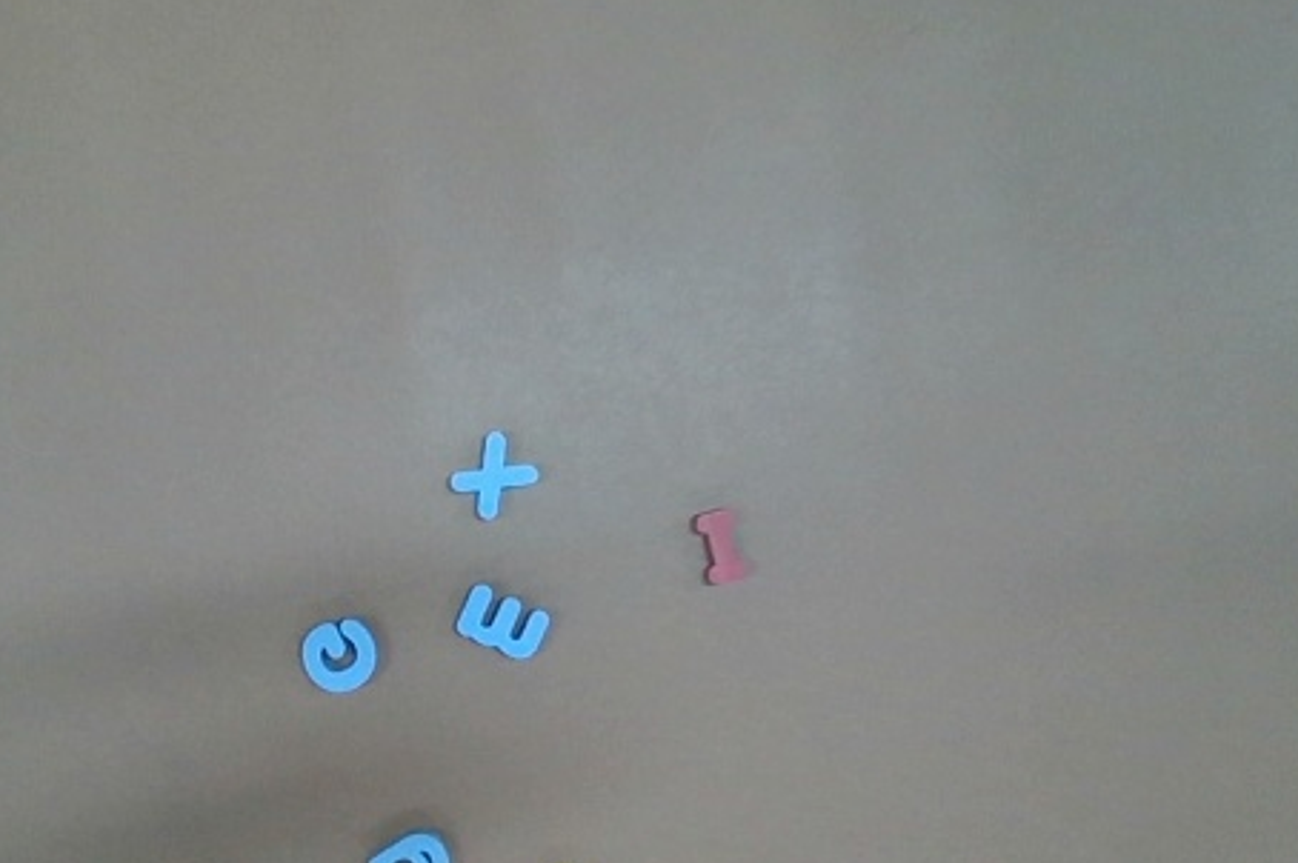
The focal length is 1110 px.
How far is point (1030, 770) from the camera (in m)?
0.508
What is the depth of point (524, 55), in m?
0.471
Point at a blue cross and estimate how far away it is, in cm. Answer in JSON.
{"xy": [493, 478], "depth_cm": 48.0}
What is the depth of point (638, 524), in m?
0.489
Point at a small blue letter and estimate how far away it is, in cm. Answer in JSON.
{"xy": [338, 650], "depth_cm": 48.1}
